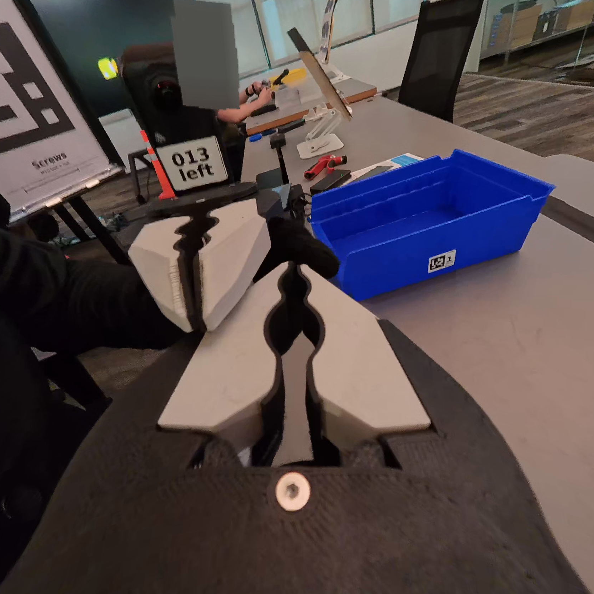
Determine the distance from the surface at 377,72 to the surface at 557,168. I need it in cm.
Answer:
477.5 cm
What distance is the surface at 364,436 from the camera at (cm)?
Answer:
6.5 cm
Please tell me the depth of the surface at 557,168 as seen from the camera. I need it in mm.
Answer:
575 mm
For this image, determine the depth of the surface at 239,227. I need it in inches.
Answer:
4.6 in
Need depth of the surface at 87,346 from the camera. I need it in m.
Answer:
0.375 m
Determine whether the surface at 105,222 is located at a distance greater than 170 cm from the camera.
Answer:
yep
